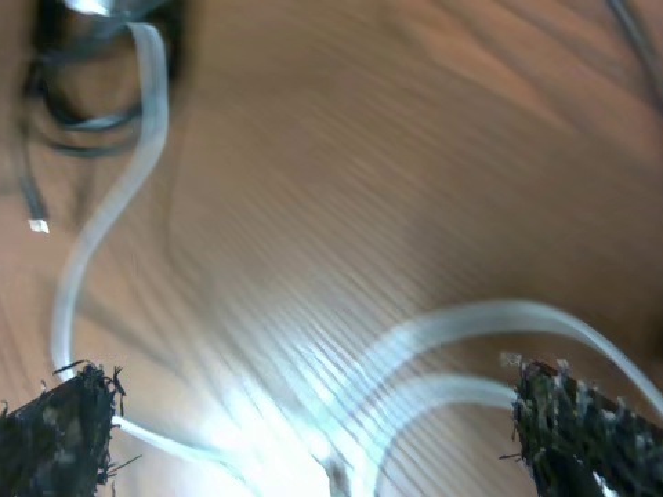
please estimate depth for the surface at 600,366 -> 0.149 metres
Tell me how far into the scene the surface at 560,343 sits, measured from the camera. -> 0.155 metres
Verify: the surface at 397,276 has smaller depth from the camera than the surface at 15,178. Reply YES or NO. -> YES
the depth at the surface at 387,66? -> 0.197 metres
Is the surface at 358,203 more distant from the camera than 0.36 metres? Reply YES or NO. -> NO
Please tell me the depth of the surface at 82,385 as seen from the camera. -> 0.084 metres
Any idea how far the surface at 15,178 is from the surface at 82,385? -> 0.263 metres
